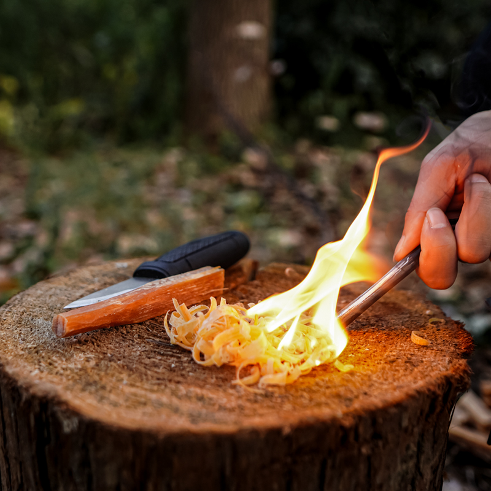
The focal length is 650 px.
Question: please estimate depth for the yellow flame at pixel (x=328, y=275)
Round it. Tell me briefly.
Answer: Depth: 51 centimeters.

Question: how wide is the wooden block at pixel (x=142, y=302), more than 1.4 centimeters?
Answer: Yes

Question: The wood shavings pile is bigger or the yellow flame at pixel (x=328, y=275) is bigger? Tell me briefly.
Answer: The yellow flame, in real size.

